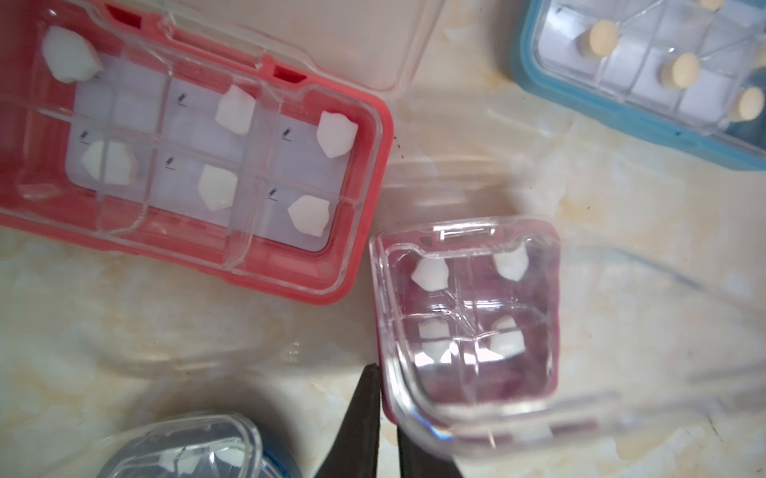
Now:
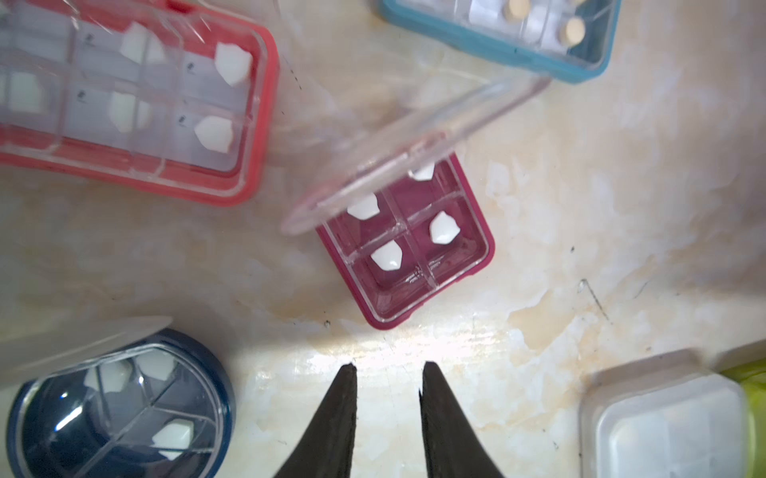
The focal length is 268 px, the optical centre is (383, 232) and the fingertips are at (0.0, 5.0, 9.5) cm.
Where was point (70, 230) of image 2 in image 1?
[150, 300]
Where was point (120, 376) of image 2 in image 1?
[194, 460]
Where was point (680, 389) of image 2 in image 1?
out of view
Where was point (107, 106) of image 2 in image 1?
[196, 177]
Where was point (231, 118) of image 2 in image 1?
[328, 198]
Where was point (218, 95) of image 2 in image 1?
[315, 169]
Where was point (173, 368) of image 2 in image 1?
[244, 459]
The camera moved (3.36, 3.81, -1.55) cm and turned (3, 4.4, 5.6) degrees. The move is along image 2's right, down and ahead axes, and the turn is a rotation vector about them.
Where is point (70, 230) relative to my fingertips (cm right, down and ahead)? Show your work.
Match in image 1: (150, 300)
Lens distortion: small
With the camera's turn undone = (150, 300) rotated by (-3, -4.4, -5.6) degrees = (116, 347)
Parallax in y = 347 − 230 = 117 px
Pixels from centre = 347 − 232 = 115 px
Depth = (focal length × move down − pixels from centre × move ahead) ÷ parallax = (268 × 3.81 − 115 × (-1.55)) ÷ 117 = (1021.08 − (-178.25)) ÷ 117 = 1199.33 ÷ 117 = 10.3 cm
Right of the camera = (x − centre x) × depth ÷ focal length = (70 − 383) × 10.3 ÷ 268 = -12.0 cm
Down from the camera = (y − centre y) × depth ÷ focal length = (230 − 232) × 10.3 ÷ 268 = -0.1 cm
Offset = (right, down, depth) − fingertips = (-12.0, -0.1, 10.3) − (0.0, 5.0, 9.5) = (-12.0, -5.1, 0.8) cm
Between the fingers? no
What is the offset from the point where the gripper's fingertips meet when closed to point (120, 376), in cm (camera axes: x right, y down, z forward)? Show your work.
Match in image 1: (194, 460)
Lens distortion: small
With the camera's turn undone = (194, 460) rotated by (-3, -4.4, -5.6) degrees = (177, 521)
Parallax in y = 521 − 376 = 145 px
Pixels from centre = 521 − 232 = 289 px
Depth = (focal length × move down − pixels from centre × move ahead) ÷ parallax = (268 × 3.81 − 289 × (-1.55)) ÷ 145 = (1021.08 − (-447.95)) ÷ 145 = 1469.03 ÷ 145 = 10.1 cm
Right of the camera ≈ -10.0 cm
Down from the camera ≈ 5.1 cm
Offset = (right, down, depth) − fingertips = (-10.0, 5.1, 10.1) − (0.0, 5.0, 9.5) = (-10.0, 0.1, 0.6) cm
Between the fingers? no
